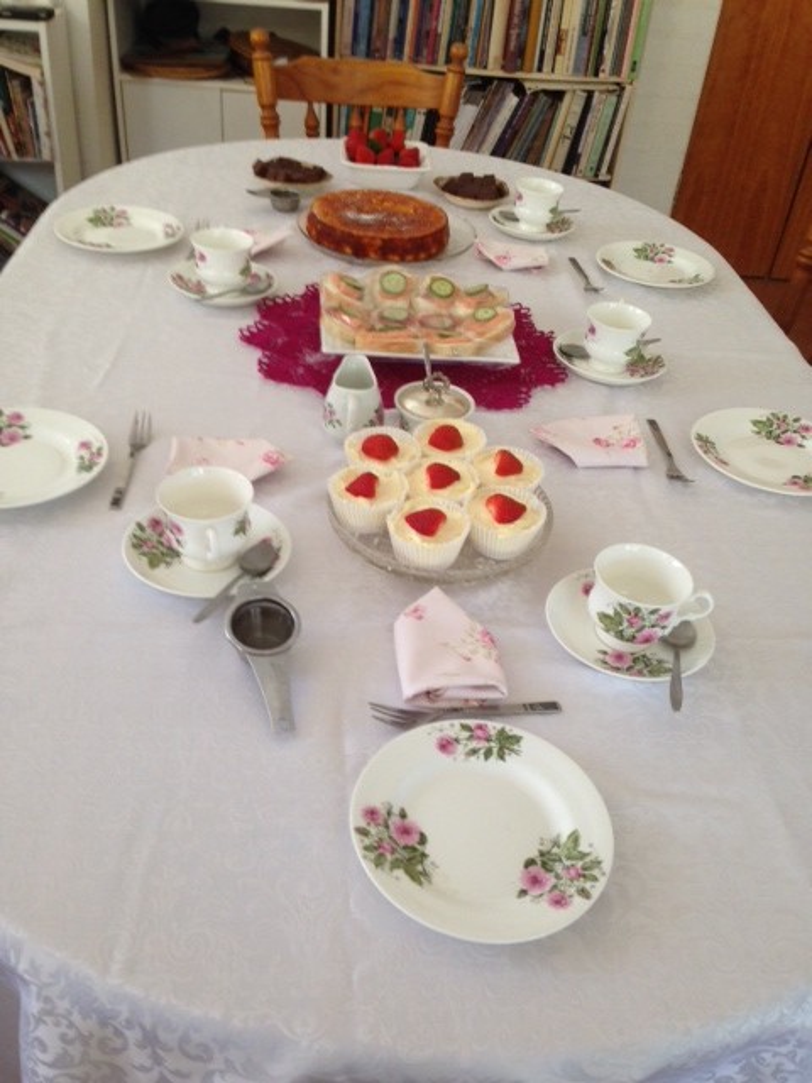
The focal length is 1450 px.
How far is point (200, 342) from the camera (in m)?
1.68
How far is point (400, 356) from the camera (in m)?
1.62
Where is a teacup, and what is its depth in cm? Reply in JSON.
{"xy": [641, 596], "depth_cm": 128.5}
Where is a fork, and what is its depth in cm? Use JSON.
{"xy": [457, 711], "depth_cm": 120.7}
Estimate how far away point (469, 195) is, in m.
2.11
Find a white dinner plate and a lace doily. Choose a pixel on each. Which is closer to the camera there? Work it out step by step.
White dinner plate: pixel (482, 831), depth ≈ 112.0 cm
Lace doily: pixel (315, 366), depth ≈ 165.3 cm
Compare the depths: 112.0 < 165.3
Closer: white dinner plate
